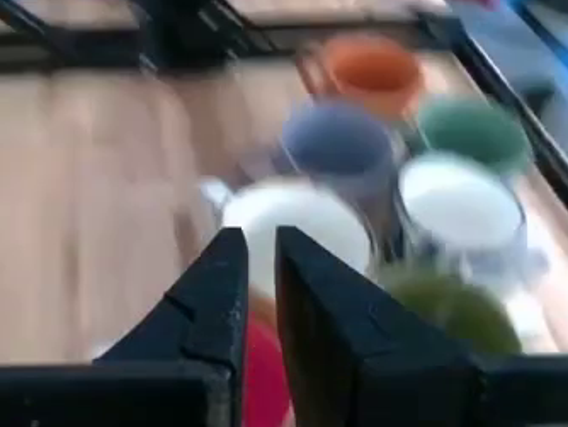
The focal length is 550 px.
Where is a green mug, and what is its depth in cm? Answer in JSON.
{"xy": [463, 126], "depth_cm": 46.0}
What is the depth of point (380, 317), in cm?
6.8
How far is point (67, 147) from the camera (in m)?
0.582
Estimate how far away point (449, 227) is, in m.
0.356
